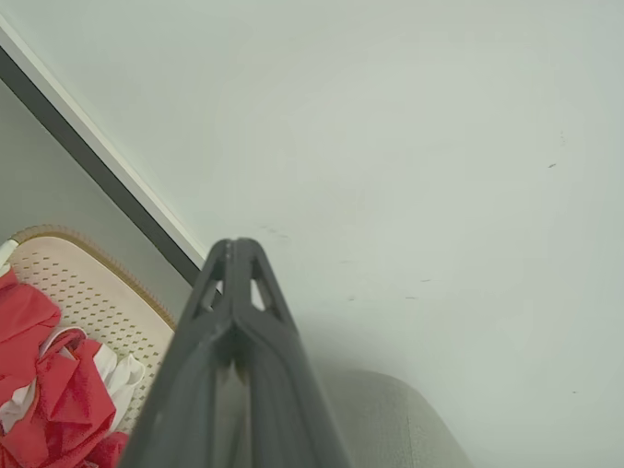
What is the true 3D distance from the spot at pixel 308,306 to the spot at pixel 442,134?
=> 13.7 inches
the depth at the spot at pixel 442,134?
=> 23.0 inches
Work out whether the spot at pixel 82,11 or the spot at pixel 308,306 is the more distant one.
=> the spot at pixel 308,306
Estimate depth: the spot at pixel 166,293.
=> 27.8 inches
